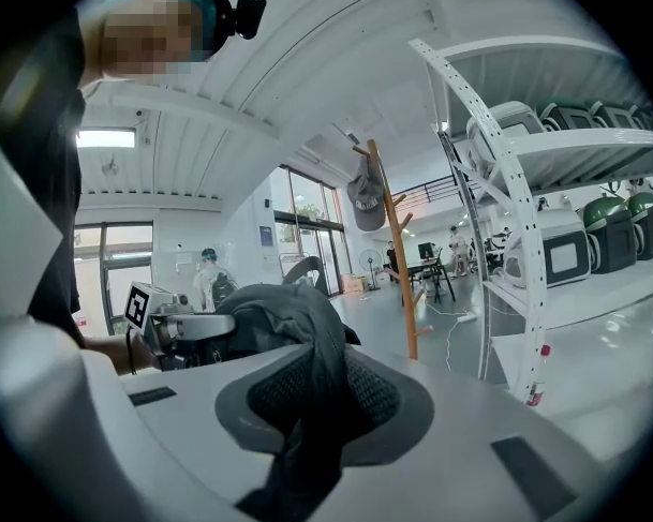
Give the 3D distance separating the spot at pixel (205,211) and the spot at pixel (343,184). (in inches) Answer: Close to 207.8 in.
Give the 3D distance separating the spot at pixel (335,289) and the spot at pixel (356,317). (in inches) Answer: Close to 94.5 in.
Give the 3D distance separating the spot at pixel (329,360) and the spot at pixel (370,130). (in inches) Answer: Close to 220.8 in.
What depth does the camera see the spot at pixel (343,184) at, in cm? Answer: Around 630.1 cm.
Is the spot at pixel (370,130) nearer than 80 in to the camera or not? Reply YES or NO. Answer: NO
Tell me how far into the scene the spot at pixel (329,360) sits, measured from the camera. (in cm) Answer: The camera is 9.7 cm from the spot at pixel (329,360).
